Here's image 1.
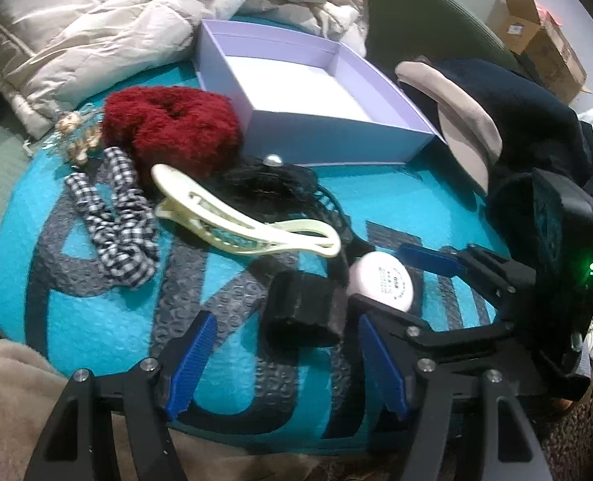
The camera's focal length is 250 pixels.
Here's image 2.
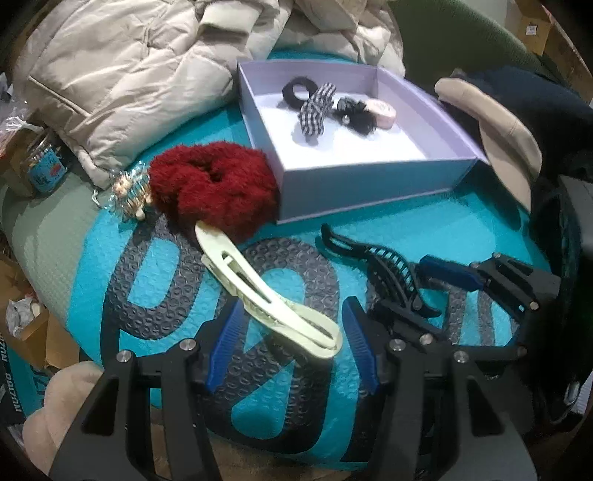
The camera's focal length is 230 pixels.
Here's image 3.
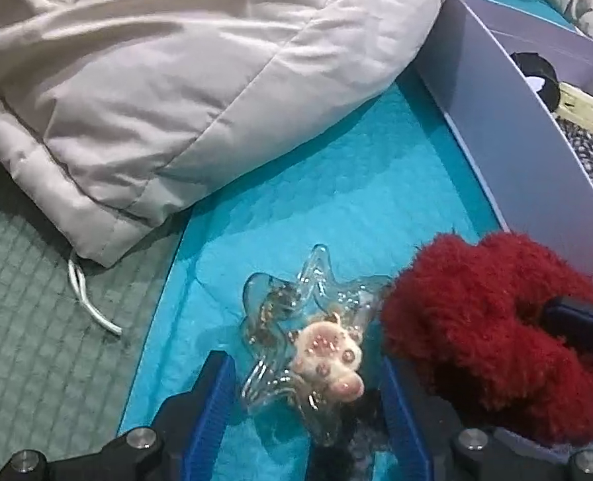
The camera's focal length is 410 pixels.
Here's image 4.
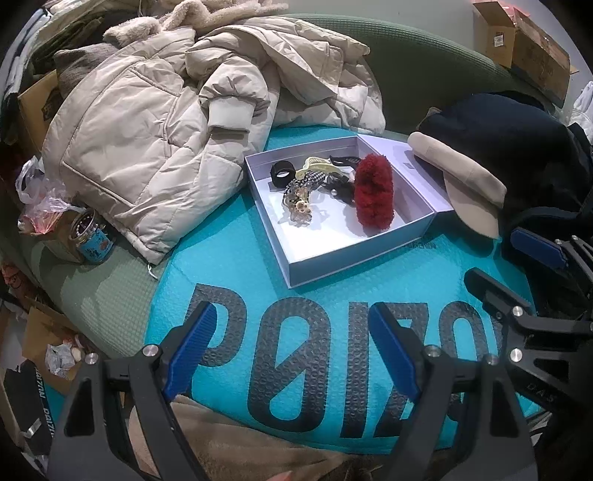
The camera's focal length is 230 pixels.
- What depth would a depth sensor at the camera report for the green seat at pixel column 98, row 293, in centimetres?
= 27.8
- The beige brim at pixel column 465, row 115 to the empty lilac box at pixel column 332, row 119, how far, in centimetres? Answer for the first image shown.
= 24.0
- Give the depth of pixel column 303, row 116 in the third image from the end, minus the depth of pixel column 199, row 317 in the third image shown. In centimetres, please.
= 7.4
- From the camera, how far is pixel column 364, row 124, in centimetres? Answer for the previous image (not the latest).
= 20.2
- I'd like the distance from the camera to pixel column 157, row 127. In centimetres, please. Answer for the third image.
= 12.5
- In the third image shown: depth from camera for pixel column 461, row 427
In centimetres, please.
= 8.1
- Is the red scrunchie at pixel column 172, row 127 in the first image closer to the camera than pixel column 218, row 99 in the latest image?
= yes
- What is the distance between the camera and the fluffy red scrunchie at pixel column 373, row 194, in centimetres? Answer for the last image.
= 31.0
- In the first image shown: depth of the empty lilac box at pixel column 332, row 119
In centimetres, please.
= 17.0
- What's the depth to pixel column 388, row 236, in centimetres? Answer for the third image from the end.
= 18.9
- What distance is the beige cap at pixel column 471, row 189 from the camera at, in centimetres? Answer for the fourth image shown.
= 28.5
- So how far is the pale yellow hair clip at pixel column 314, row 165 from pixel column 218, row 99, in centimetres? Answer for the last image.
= 20.7
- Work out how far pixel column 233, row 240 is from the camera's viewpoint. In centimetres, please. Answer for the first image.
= 15.2
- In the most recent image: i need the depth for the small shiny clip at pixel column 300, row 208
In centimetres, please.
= 32.9
